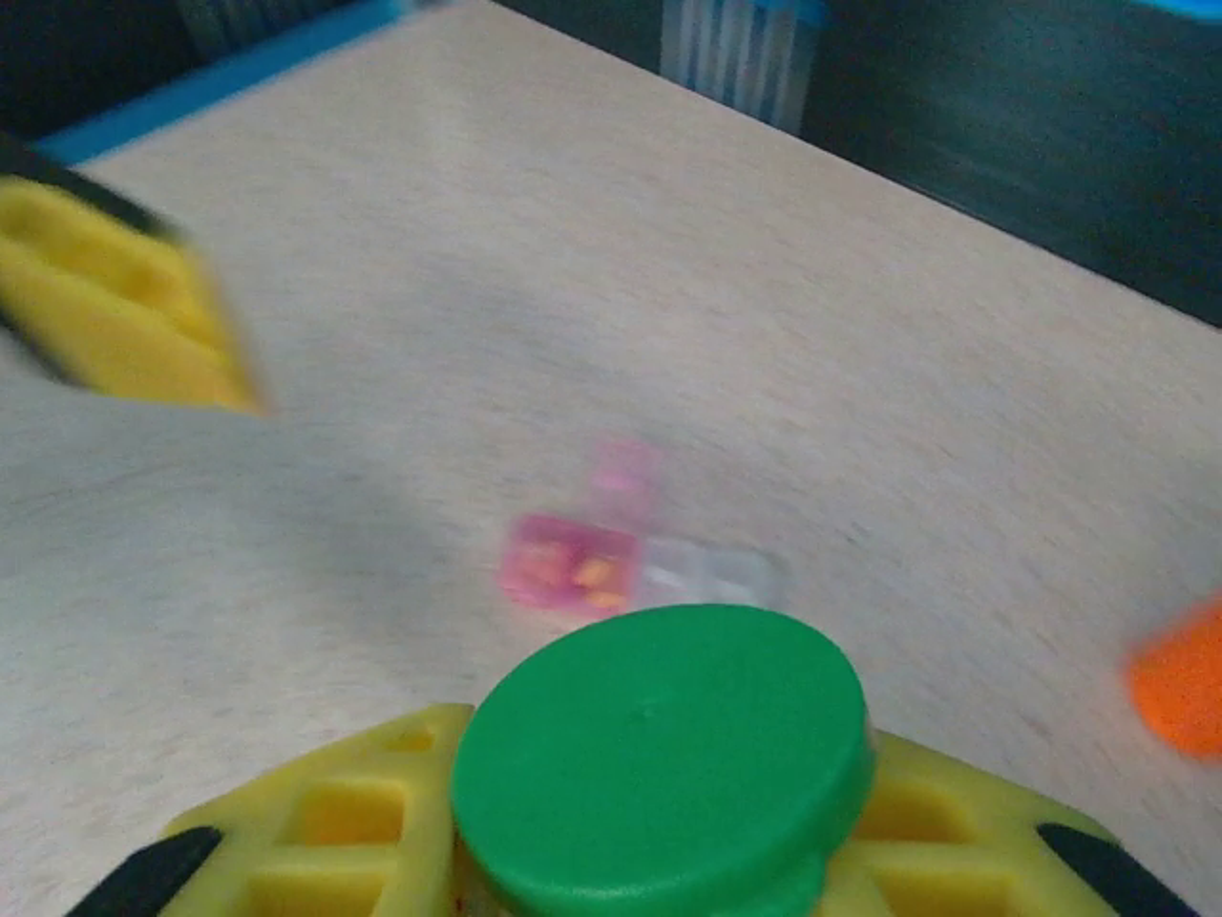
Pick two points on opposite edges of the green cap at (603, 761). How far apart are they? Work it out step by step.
Actual size ≈ 3.8 cm
Edge pixels: (457, 761), (873, 761)
Size in the image = 873 - 457 = 416 px
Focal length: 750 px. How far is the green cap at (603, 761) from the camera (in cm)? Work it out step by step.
Distance = focal length · actual size / size in the image = 750 · 3.8 / 416 = 6.9 cm
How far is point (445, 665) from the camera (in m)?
0.327
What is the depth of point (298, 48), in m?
0.681
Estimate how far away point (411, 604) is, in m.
0.344
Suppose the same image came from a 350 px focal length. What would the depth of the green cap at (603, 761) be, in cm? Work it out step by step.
Distance = focal length · actual size / size in the image = 350 · 3.8 / 416 = 3.2 cm
